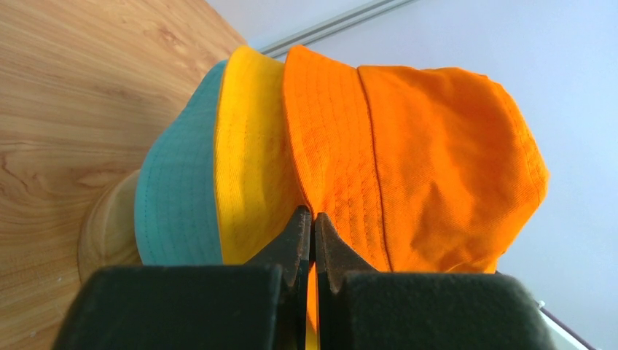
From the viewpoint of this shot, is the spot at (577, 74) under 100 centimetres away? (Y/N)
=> Y
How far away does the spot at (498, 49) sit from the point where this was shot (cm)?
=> 74.3 centimetres
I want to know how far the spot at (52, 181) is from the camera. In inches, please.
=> 8.1 inches
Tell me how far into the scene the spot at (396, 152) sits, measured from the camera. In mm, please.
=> 161 millimetres
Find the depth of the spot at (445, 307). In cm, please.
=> 3.2 centimetres
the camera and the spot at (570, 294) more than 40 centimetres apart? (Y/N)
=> Y
